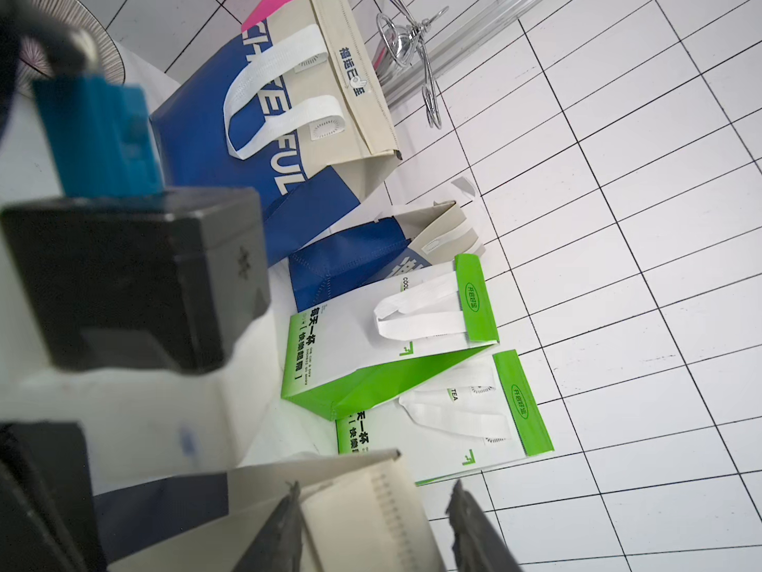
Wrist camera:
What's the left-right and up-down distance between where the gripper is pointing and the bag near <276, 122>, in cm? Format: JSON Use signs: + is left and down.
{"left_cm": 9.6, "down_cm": -9.1}
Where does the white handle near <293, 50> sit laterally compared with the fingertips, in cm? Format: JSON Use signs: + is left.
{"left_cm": 8.2}
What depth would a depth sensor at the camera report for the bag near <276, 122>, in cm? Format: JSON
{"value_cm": 32.6}
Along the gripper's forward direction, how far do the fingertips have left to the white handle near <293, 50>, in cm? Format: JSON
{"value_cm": 34.0}
